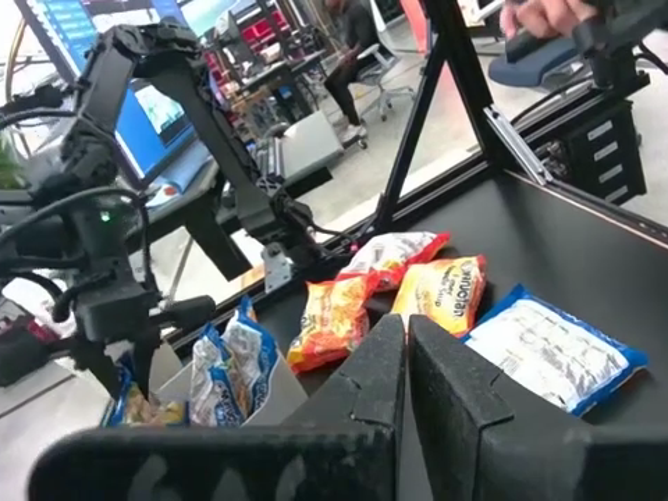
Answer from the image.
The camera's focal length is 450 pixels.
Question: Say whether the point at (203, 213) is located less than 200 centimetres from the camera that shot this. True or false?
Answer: true

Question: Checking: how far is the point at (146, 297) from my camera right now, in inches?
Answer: about 15.9 inches

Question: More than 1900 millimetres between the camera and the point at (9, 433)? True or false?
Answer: true

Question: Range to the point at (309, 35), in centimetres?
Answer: about 404.2 centimetres

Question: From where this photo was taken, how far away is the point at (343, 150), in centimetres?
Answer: about 110.1 centimetres

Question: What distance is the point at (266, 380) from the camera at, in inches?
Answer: about 18.3 inches

